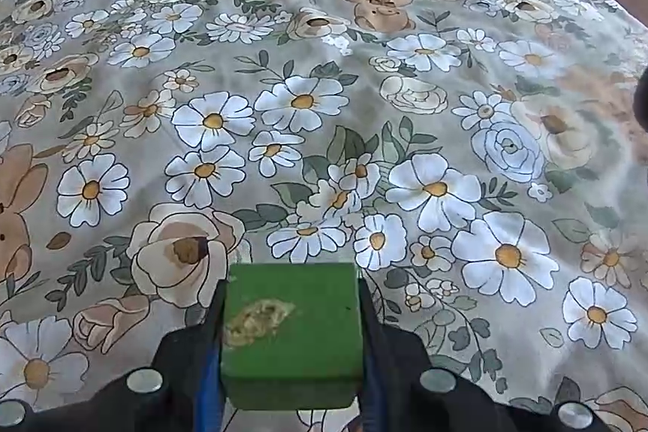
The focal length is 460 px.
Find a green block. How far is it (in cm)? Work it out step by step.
Pixel: (292, 321)
Edge pixels: (222, 337), (361, 335)
Size in pixels = √((361 − 222)² + (337 − 335)²) = 139 px
Physical size ≈ 2.9 cm
Distance from the camera = focal length × physical size ÷ size in pixels = 460 × 2.9 ÷ 139 = 9.6 cm
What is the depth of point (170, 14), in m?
0.546
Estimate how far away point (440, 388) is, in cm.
7.4
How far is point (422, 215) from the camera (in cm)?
32.0
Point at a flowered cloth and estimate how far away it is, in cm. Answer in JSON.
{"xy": [21, 172], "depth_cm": 35.8}
